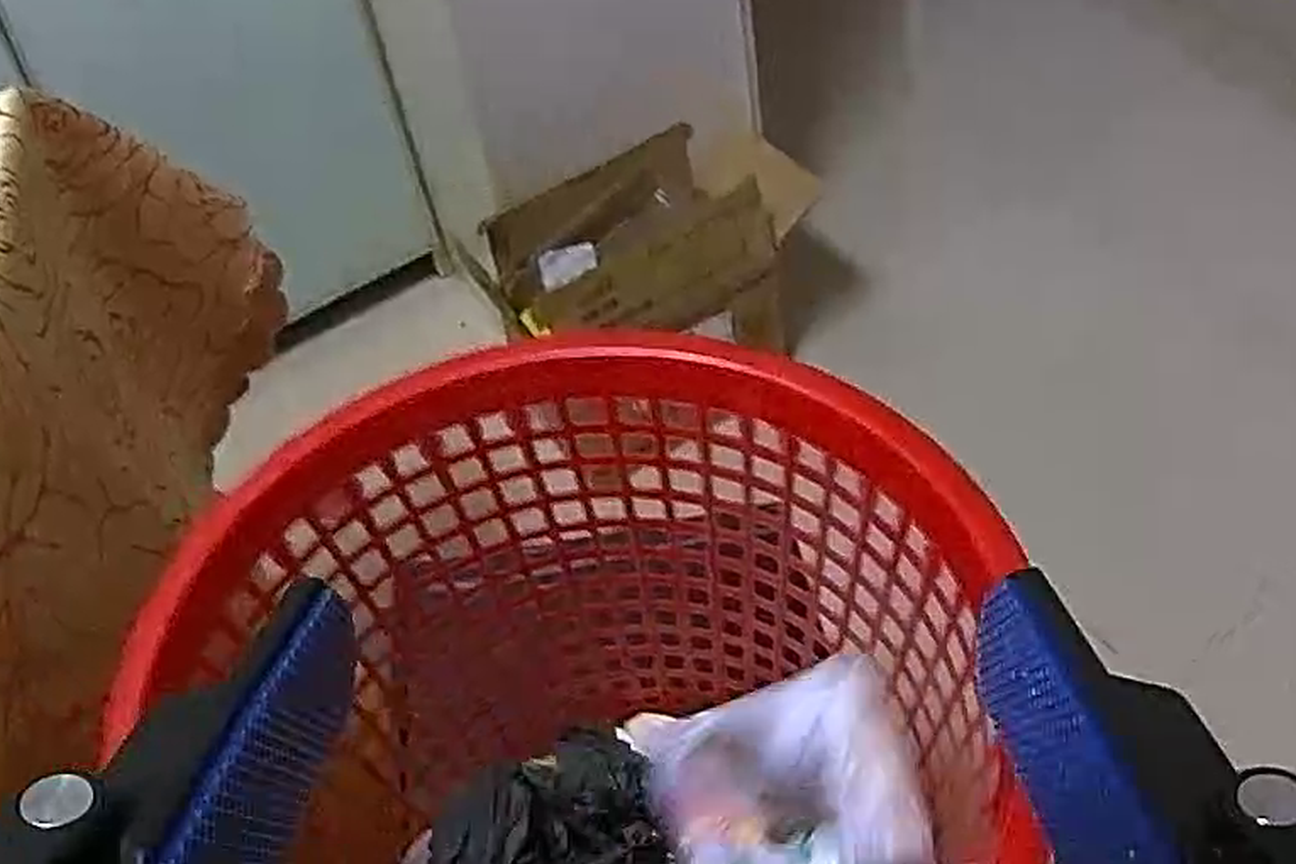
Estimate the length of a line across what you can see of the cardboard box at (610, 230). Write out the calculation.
Real size: about 30.0 cm
Edge pixels: (483, 225), (783, 239)
Apparent size = sqrt((783 - 483)^2 + (239 - 225)^2) = 300 px
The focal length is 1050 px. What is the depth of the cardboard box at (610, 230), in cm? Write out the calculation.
Depth = focal length * real size / apparent size = 1050 * 30.0 / 300 = 105.0 cm
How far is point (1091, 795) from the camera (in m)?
0.081
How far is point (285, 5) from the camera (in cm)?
105.0
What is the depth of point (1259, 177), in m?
1.325
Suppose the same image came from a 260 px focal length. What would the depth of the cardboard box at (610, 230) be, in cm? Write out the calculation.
Depth = focal length * real size / apparent size = 260 * 30.0 / 300 = 26.0 cm
